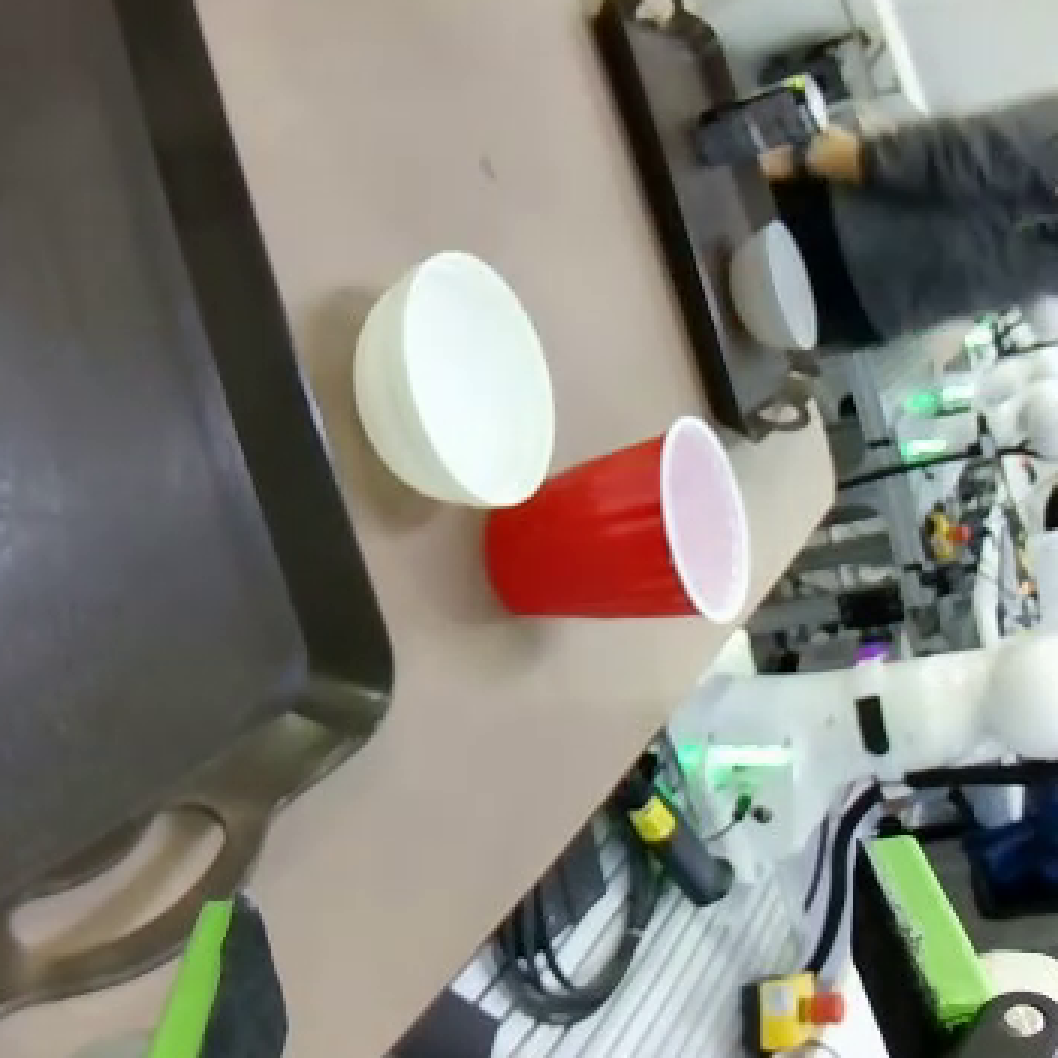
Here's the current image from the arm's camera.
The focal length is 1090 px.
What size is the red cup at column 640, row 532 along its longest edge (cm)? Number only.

12.9

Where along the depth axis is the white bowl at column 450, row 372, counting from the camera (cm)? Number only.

46.4

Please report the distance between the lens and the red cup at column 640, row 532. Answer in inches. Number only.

18.8

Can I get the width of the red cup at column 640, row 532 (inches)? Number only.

3.0

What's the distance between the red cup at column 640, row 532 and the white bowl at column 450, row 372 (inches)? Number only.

4.3

